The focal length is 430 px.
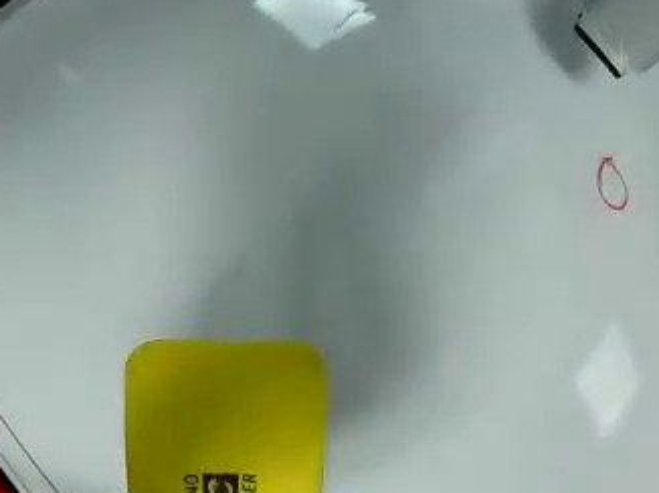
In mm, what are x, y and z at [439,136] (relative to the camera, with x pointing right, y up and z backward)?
(56, 55, -204)

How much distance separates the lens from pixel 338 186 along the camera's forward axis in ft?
0.611

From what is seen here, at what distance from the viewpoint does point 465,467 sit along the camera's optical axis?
17.1cm

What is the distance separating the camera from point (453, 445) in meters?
0.172

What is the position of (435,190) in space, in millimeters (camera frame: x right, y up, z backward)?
(50, 27, -196)

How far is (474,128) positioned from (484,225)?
0.052 meters

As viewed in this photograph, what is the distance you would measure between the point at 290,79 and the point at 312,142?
1.40 inches

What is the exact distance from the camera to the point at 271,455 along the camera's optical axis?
85mm

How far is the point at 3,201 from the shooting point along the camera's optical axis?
0.155 meters

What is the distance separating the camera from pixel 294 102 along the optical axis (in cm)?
19.2

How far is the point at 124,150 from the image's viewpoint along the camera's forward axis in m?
0.172

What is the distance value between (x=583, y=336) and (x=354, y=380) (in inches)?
5.24

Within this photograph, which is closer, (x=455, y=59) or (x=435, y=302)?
(x=435, y=302)

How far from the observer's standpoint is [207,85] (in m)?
0.186

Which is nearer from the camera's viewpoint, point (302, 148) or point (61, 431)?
point (61, 431)

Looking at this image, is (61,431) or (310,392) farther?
(61,431)

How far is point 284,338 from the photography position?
16.8 cm

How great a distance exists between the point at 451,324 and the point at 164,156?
5.72 inches

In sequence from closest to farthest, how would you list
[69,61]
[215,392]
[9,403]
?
[215,392]
[9,403]
[69,61]

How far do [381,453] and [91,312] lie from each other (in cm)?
13.6

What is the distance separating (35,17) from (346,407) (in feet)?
0.885

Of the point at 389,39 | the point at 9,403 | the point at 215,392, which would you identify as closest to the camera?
the point at 215,392

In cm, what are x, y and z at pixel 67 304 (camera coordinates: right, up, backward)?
(-10.8, -2.1, -15.2)
